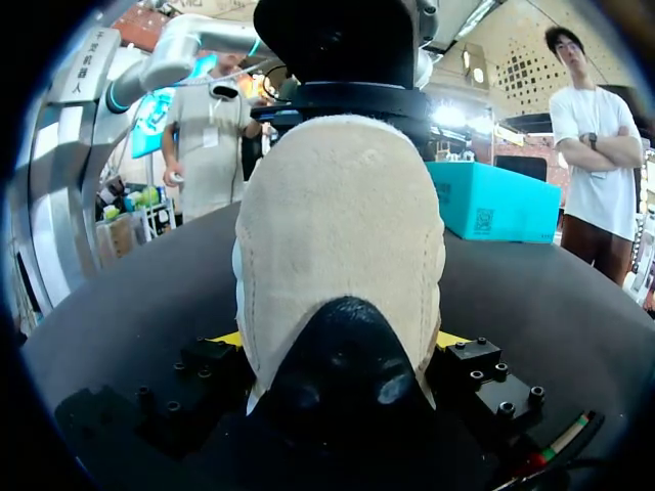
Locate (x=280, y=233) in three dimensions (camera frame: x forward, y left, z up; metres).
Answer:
(0.064, 0.019, 0.005)

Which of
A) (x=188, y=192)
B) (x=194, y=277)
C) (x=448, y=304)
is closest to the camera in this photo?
(x=448, y=304)

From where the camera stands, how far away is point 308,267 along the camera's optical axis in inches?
2.48

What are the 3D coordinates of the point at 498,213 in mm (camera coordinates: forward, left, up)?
(320, -293, 72)

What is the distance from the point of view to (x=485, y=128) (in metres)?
4.135

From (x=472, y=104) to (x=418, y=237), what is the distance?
6.573 m

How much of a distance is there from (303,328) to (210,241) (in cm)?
34.7

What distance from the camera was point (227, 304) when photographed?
0.169 meters

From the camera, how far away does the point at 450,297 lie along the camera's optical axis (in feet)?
0.600

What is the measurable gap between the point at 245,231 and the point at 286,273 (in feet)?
0.067

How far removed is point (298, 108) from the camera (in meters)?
0.105

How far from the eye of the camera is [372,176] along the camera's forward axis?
0.063 meters

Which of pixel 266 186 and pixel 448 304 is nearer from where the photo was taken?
pixel 266 186

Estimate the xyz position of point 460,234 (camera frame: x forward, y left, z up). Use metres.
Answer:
(0.355, -0.218, 0.031)

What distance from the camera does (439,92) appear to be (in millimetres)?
4168

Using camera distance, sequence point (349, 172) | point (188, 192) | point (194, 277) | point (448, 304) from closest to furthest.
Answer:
point (349, 172) < point (448, 304) < point (194, 277) < point (188, 192)

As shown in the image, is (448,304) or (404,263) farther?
(448,304)

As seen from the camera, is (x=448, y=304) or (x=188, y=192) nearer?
(x=448, y=304)

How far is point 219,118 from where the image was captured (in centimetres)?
74.8

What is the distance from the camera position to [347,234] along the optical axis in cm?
6.4

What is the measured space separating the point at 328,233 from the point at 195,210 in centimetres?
96.5

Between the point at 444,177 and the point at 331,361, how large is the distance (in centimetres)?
46.3

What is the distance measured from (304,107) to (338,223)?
87 millimetres
